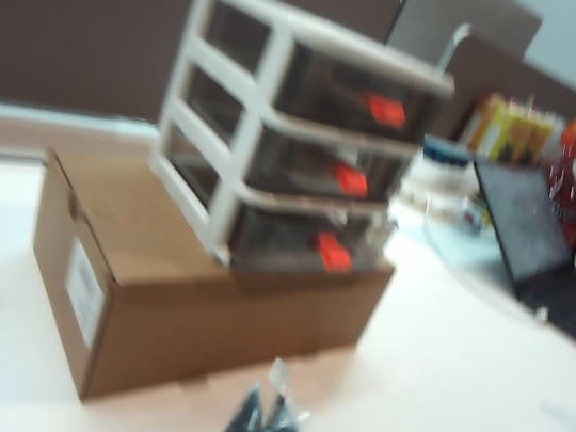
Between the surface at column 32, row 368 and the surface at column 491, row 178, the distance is 63 cm.
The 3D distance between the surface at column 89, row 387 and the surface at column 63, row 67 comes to 46 cm.
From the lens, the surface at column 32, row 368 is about 31 cm away.
